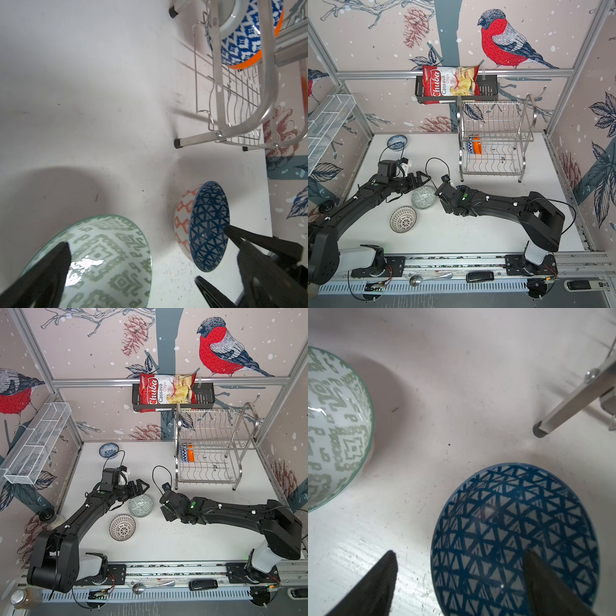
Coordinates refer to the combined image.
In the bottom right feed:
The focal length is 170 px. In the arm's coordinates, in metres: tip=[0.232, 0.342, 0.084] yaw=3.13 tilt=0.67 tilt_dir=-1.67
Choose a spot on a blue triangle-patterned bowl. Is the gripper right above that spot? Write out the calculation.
Blue triangle-patterned bowl: pixel (514, 537)
Spot straight below the gripper: (454, 536)
Offset right in the image ≈ 0.058 m
Offset up in the image ≈ -0.005 m
Image right, in the arm's axes = (cos(yaw), sin(yaw)) = (cos(3.13), sin(3.13)) = (-1.000, 0.012)
Image up, in the arm's axes = (-sin(yaw), cos(yaw)) = (-0.012, -1.000)
Move = offset right · image right + offset up · image up = 0.058 · (-1.000, 0.012) + (-0.005) · (-0.012, -1.000) = (-0.058, 0.006) m
Goal = tip + move = (0.232, 0.342) + (-0.058, 0.006) = (0.174, 0.348) m
Distance to move = √((-0.058)² + 0.006²) = 0.058 m
Lined up (within 0.02 m)? 0.058 ≥ 0.02, so no
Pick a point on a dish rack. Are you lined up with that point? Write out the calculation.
Dish rack: pixel (602, 380)
Spot straight below the gripper: (454, 536)
Offset right in the image ≈ 0.092 m
Offset up in the image ≈ 0.100 m
Image right, in the arm's axes = (cos(yaw), sin(yaw)) = (cos(3.13), sin(3.13)) = (-1.000, 0.012)
Image up, in the arm's axes = (-sin(yaw), cos(yaw)) = (-0.012, -1.000)
Move = offset right · image right + offset up · image up = 0.092 · (-1.000, 0.012) + 0.100 · (-0.012, -1.000) = (-0.093, -0.099) m
Goal = tip + move = (0.232, 0.342) + (-0.093, -0.099) = (0.139, 0.243) m
Distance to move = √((-0.093)² + (-0.099)²) = 0.136 m
Lined up (within 0.02 m)? 0.136 ≥ 0.02, so no
